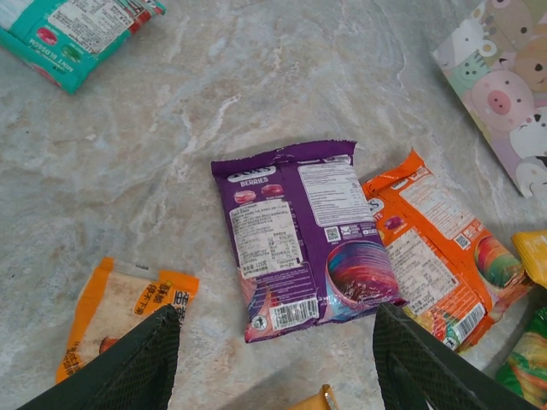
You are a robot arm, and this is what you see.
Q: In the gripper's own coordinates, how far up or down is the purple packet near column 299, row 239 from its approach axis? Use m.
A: The up/down offset of the purple packet near column 299, row 239 from the tool axis, in the tool frame, is 0.071m down.
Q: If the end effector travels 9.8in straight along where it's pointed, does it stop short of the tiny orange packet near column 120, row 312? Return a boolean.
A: false
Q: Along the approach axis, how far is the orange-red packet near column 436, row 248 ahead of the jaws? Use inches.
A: The orange-red packet near column 436, row 248 is 6.8in ahead.
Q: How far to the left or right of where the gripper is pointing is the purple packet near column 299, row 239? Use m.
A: Around 0.019m to the right.
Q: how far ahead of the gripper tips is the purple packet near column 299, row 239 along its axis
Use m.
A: Approx. 0.153m.
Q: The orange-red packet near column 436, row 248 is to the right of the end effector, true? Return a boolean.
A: true
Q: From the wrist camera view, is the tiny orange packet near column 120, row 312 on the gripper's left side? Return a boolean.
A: true
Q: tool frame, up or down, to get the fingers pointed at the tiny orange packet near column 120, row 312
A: Go down.
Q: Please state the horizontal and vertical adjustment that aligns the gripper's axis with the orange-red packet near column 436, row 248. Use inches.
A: The gripper should go 5.6in to the right and 3.7in down.
